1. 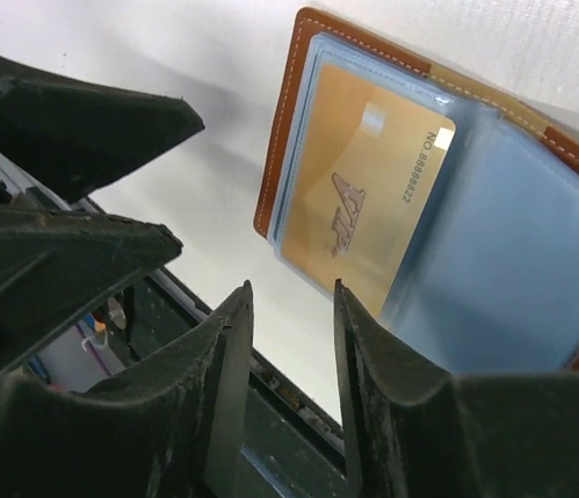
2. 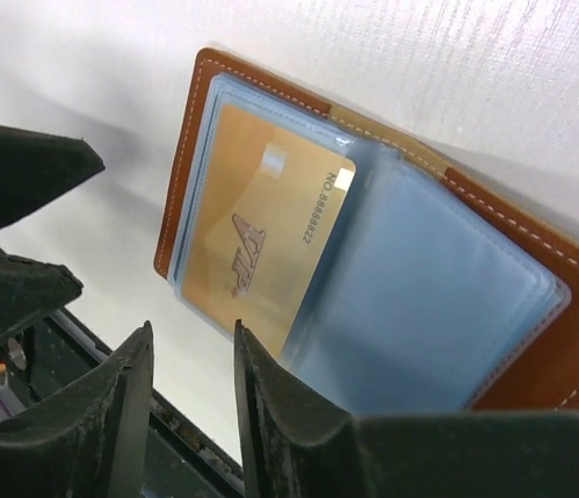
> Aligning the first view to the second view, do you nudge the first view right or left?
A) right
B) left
B) left
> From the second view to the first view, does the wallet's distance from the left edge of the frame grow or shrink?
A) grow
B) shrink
A) grow
